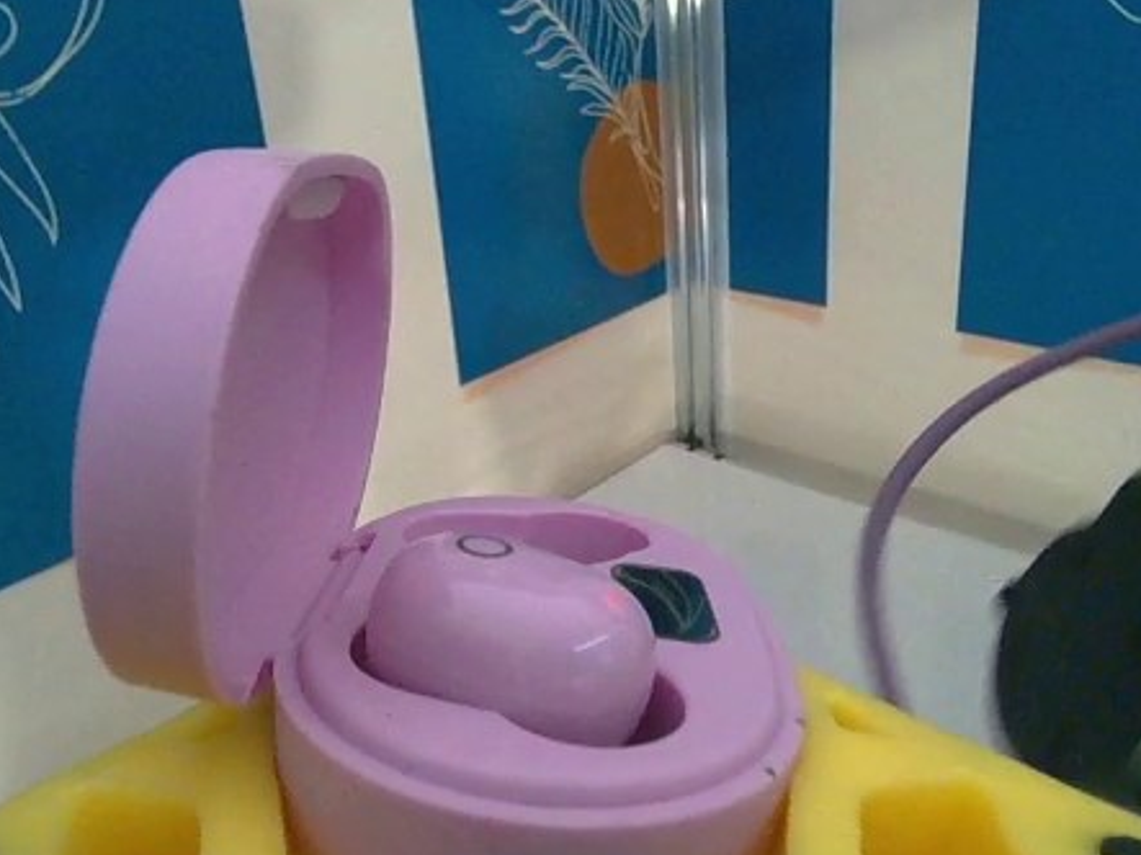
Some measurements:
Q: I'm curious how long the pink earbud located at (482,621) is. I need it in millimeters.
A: Roughly 20 millimeters
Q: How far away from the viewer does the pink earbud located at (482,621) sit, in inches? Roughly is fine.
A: Roughly 3 inches
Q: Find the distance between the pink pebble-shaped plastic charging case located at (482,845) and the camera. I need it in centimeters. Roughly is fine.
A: Roughly 6 centimeters
